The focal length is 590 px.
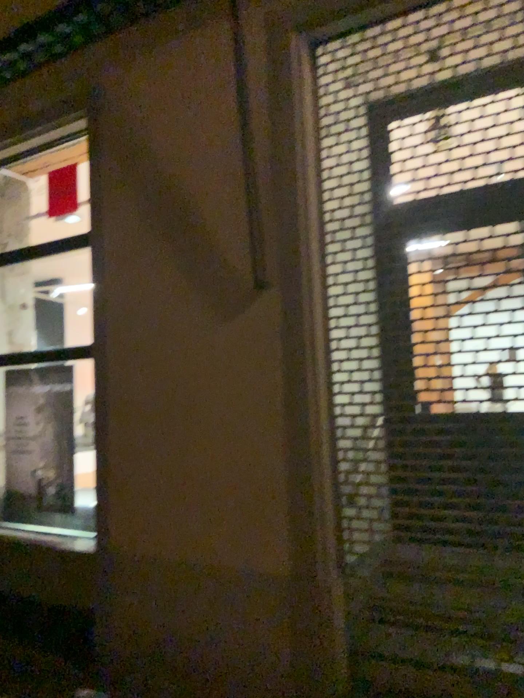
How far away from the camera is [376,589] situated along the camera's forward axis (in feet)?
10.2

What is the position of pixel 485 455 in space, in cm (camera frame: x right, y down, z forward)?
(110, 56, 287)

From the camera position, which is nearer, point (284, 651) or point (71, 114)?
point (284, 651)

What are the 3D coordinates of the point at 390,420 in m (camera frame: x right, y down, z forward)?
(0.69, 0.42, 3.12)

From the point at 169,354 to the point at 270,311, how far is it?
775 mm

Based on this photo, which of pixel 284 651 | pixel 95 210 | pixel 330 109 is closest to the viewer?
pixel 284 651

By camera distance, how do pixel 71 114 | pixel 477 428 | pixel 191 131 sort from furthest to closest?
1. pixel 71 114
2. pixel 191 131
3. pixel 477 428

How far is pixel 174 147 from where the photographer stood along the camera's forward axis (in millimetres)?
3750

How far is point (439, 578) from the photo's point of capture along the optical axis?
2.95 meters

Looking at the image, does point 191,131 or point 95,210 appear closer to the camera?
point 191,131

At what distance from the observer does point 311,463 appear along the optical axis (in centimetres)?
318

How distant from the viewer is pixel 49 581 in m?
4.03

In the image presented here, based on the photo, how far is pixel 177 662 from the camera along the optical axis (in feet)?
11.4

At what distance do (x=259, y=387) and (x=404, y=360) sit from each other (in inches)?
32.3

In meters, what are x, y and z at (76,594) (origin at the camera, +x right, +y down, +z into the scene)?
(-1.23, 1.69, 3.92)

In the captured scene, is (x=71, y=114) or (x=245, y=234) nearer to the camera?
(x=245, y=234)

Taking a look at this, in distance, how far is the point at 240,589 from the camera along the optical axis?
3.33 metres

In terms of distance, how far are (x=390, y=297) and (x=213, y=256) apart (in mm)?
1104

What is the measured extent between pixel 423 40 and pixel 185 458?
2737mm

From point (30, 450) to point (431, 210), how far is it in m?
3.49

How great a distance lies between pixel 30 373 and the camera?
4676mm

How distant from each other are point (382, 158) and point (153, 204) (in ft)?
4.93

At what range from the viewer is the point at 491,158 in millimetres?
2924
